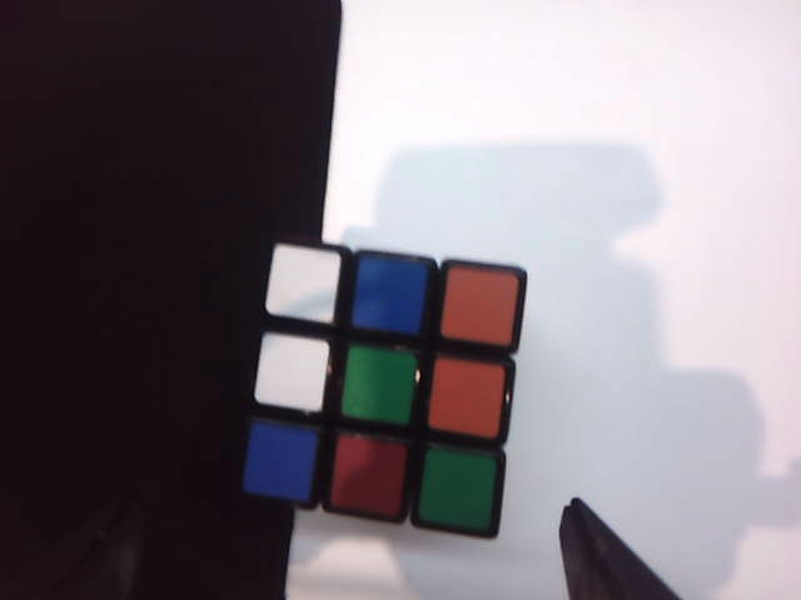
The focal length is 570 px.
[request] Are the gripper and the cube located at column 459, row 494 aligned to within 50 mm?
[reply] Yes.
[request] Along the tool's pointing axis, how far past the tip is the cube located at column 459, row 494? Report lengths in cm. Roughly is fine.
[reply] Approximately 2 cm.
